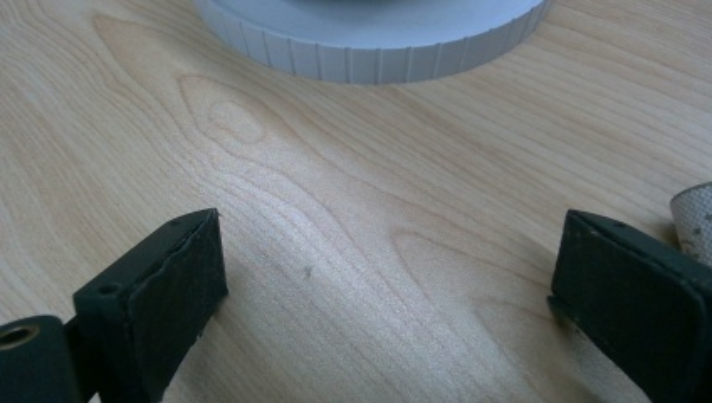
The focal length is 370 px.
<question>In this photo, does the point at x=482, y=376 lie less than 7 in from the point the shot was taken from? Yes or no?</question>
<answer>yes</answer>
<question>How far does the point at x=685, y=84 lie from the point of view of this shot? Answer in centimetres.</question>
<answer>Depth: 13.1 cm.</answer>
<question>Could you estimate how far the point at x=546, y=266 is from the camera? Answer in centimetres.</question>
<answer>Around 10.0 cm.</answer>
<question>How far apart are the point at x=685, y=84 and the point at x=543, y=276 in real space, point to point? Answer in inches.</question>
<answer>Approximately 3.9 in.</answer>
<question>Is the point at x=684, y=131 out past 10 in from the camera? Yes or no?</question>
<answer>no</answer>
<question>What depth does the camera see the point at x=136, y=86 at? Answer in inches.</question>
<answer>Maybe 5.2 in.</answer>
